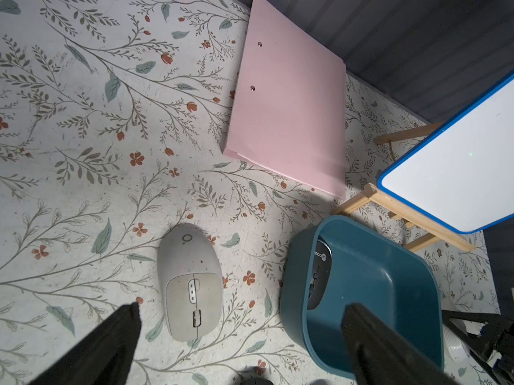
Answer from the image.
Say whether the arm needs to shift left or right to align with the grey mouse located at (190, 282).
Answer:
Left.
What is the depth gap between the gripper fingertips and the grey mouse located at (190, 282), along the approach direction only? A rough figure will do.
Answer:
0.09 m.
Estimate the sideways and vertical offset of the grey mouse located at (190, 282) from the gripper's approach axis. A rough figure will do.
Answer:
0.05 m left and 0.08 m down.
